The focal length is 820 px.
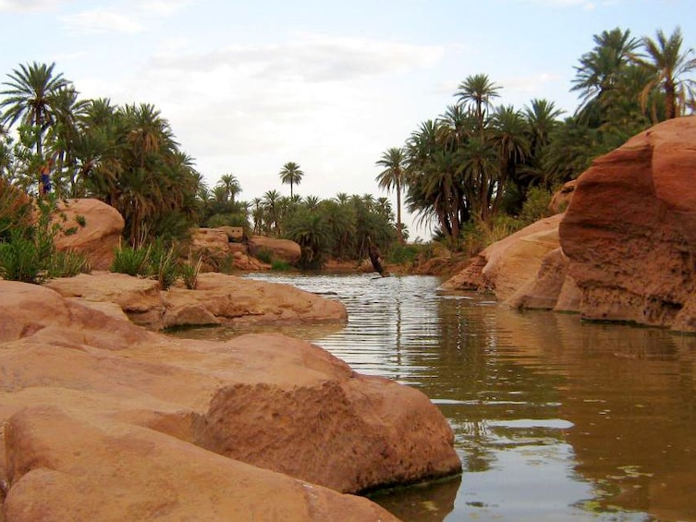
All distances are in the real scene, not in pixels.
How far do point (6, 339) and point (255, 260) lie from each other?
55.8m

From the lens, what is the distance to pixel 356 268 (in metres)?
62.5

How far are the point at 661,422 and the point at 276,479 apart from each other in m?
3.33

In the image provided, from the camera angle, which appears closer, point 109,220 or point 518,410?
point 518,410

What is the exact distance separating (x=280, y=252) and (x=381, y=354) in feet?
178

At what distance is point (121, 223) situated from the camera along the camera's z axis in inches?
809

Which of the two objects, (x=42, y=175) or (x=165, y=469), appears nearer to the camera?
(x=165, y=469)

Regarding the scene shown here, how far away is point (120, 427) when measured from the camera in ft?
8.79

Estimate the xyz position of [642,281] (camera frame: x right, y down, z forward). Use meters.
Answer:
(4.24, 0.29, 11.91)

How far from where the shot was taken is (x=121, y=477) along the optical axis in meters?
2.43

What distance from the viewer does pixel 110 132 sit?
41.7 m

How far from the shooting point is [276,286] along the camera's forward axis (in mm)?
14084

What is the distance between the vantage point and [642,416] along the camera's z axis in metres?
5.27

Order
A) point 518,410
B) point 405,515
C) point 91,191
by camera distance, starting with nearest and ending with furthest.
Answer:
point 405,515, point 518,410, point 91,191

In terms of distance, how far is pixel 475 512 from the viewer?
3.50m

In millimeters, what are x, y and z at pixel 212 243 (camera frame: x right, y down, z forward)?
(-9499, -1226, 57130)

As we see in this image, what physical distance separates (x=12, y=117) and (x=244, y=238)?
24.5m

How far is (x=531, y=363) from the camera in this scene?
25.3 feet

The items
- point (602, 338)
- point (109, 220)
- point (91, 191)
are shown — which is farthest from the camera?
point (91, 191)

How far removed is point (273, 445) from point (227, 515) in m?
1.18

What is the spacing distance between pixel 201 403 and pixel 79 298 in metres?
7.05

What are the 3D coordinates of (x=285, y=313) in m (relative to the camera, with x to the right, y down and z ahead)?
(-1.01, 0.84, 13.09)

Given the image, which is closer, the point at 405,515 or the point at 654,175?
the point at 405,515
